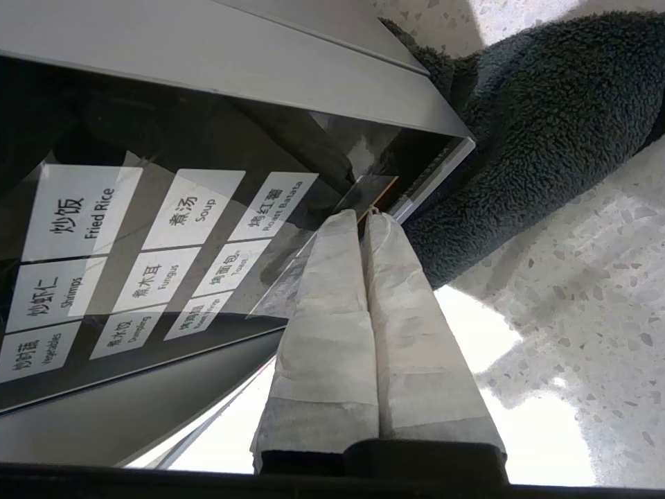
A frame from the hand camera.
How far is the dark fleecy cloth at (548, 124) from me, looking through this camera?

~12.1 cm

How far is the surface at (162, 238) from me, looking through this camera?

~8.3 cm

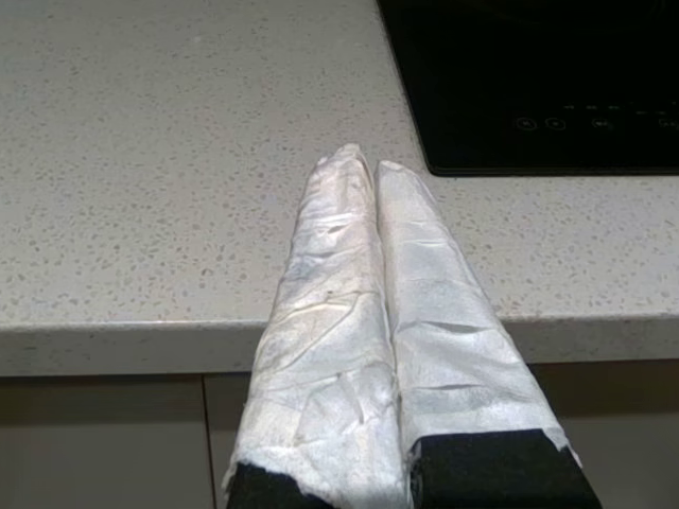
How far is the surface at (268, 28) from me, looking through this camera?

~51.9 cm

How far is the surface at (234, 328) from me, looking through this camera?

~32.8 cm

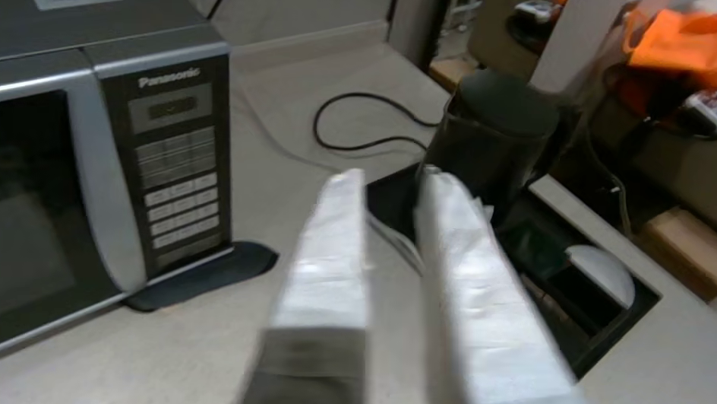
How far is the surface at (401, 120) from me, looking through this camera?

~82.8 cm

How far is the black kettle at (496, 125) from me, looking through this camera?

~50.0 cm

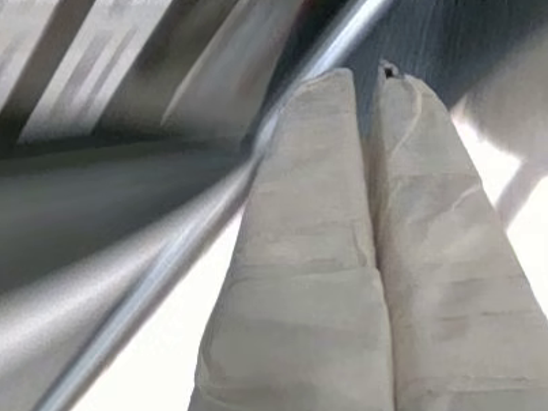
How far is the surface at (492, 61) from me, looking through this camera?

~17.7 cm

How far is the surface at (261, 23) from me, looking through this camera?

~15.3 cm

